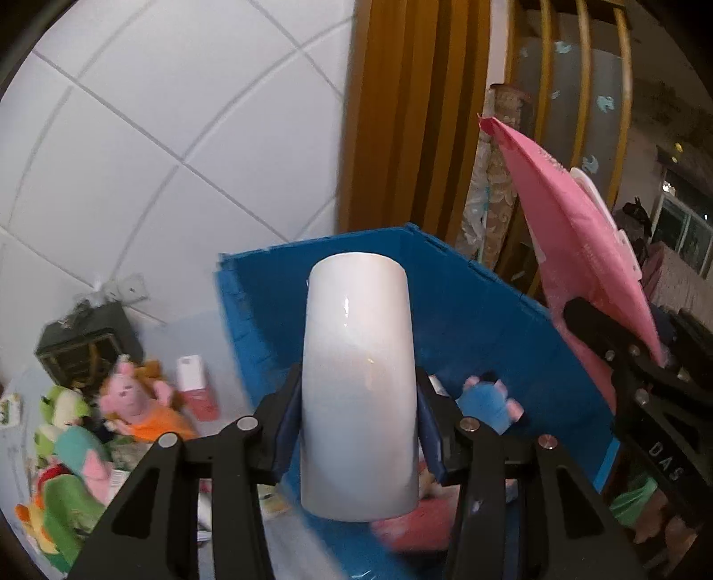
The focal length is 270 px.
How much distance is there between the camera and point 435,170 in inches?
30.41

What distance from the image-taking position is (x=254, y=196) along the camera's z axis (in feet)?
2.200

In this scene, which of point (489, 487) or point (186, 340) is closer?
point (489, 487)

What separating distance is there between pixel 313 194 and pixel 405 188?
0.276m

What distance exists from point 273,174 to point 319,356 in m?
0.709

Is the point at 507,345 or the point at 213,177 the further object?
the point at 213,177

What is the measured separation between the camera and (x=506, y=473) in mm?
60

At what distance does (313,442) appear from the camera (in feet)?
0.282

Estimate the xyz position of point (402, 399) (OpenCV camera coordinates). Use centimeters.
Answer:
(1.6, 3.4, 9.0)

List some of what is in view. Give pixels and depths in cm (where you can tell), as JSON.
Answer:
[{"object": "blue plush", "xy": [488, 402], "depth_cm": 40.8}, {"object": "white roll", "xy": [358, 383], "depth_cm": 8.8}, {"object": "pink box", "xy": [196, 389], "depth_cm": 41.0}, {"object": "dark box", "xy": [85, 343]}, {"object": "open blue bin", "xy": [481, 321], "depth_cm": 46.2}]

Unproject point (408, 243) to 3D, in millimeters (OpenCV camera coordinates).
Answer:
(117, -128, 586)

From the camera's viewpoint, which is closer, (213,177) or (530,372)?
(530,372)

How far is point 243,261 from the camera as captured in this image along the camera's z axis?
439mm

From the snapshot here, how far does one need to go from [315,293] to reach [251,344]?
0.190m

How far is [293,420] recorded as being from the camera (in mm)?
88

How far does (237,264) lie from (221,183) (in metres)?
0.323

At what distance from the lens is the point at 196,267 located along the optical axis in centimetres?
67.7

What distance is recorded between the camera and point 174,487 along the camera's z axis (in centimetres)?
4.5
